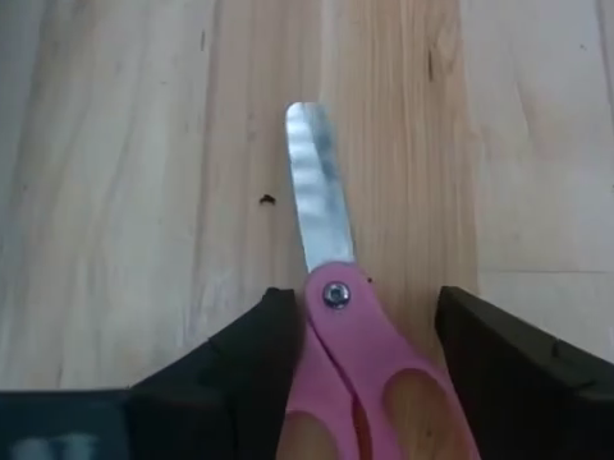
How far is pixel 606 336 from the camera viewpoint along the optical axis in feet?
0.310

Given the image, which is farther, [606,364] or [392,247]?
[392,247]

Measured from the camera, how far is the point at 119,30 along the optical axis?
12.0 cm

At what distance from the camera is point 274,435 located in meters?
0.081

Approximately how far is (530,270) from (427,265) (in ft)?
0.084

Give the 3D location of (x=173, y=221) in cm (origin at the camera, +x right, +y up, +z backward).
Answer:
(-3.4, 0.2, -10.8)

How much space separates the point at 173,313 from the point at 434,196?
0.071 metres

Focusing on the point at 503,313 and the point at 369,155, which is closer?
the point at 503,313

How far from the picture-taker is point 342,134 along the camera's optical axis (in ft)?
0.359

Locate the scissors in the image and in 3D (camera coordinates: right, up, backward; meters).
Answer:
[337, 313], at (0.007, -0.020, -0.096)

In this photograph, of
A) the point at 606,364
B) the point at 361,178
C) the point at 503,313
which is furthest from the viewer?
the point at 361,178

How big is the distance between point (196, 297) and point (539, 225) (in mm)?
88

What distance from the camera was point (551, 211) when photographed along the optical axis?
102mm

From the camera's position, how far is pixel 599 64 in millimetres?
109

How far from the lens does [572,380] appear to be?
58 mm

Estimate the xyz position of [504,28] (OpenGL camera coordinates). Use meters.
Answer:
(0.056, 0.057, -0.113)

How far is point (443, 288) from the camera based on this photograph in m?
0.102

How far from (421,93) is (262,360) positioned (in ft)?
0.265
